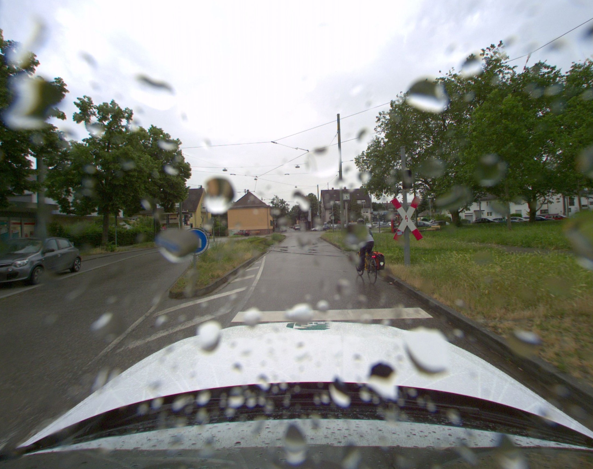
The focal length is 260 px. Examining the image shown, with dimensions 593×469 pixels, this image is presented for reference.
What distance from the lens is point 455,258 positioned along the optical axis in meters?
6.45

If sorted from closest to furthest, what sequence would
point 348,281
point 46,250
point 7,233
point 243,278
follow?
1. point 348,281
2. point 243,278
3. point 46,250
4. point 7,233

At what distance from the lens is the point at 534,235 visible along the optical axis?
39.4 ft

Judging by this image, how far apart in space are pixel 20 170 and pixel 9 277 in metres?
8.52

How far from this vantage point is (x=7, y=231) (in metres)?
19.4

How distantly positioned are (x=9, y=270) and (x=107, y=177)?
14.2m

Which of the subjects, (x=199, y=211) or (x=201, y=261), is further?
(x=199, y=211)

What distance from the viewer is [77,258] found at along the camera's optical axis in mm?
11757

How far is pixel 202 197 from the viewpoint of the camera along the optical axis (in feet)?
241

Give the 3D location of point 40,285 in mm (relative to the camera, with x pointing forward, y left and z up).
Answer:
(8911, 8325, -1627)

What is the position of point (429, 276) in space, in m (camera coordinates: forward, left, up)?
(5.72, -2.95, -0.90)

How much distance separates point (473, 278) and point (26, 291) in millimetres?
11738

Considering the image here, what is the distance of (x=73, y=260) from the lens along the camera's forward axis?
11303mm

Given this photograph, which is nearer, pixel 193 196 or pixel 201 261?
pixel 201 261

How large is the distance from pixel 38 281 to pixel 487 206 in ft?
279

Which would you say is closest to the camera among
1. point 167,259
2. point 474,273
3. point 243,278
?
point 474,273

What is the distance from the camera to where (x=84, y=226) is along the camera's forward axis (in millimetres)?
27177

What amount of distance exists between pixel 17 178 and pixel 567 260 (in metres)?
21.9

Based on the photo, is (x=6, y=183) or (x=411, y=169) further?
(x=411, y=169)

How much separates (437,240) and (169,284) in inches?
468

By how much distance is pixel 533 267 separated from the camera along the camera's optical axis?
204 inches

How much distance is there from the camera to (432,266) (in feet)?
19.3

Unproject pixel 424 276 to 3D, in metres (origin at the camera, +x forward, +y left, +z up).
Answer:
(5.95, -2.94, -0.93)
